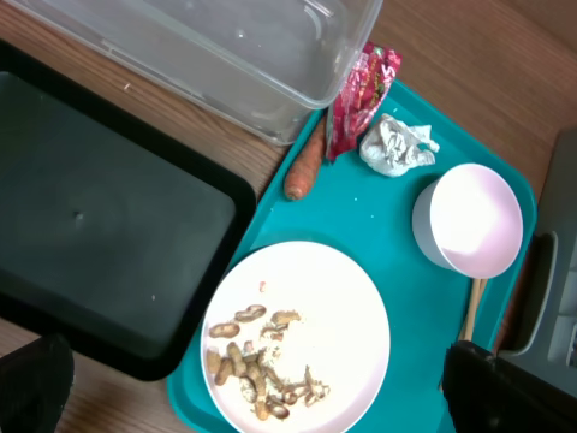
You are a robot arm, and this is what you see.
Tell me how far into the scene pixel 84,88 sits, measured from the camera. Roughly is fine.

13 inches.

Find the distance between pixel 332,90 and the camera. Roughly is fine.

13 inches.

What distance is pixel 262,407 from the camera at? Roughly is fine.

14 inches.

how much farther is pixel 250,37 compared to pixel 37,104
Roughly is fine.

3 inches.

